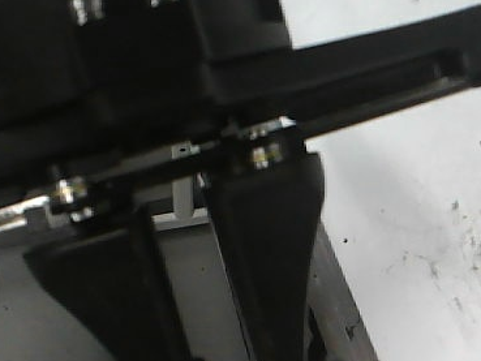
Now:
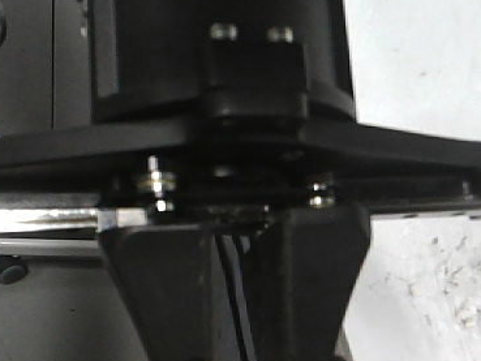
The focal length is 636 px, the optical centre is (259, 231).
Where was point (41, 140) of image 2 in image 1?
moved
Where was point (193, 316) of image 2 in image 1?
moved
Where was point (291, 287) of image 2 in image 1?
moved
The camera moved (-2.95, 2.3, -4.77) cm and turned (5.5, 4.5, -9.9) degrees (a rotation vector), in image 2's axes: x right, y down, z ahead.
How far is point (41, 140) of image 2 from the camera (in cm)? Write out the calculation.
In image 1: it moved, so can't triangulate
Depth by eye ≈ 13.9 cm
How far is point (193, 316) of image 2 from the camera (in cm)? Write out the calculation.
In image 1: it moved, so can't triangulate
Depth by eye ≈ 15.1 cm
